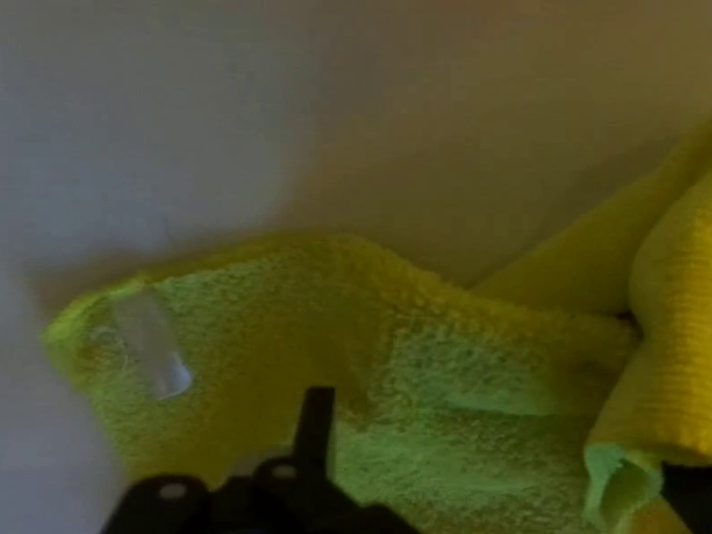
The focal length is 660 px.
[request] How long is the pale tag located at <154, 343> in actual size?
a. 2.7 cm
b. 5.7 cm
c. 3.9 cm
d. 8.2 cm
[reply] c
